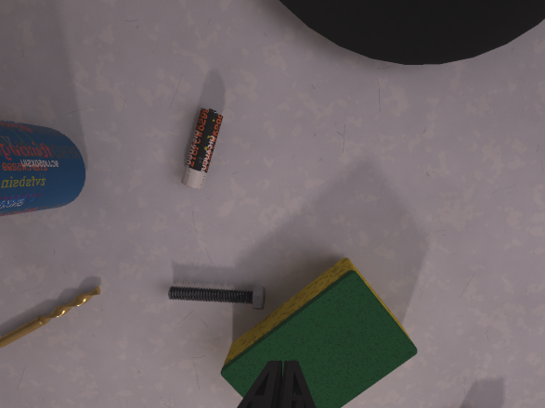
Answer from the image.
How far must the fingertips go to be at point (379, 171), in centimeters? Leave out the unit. 16.0
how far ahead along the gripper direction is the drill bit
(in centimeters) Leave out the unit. 11.6
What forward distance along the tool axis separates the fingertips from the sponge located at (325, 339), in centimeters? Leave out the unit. 8.6
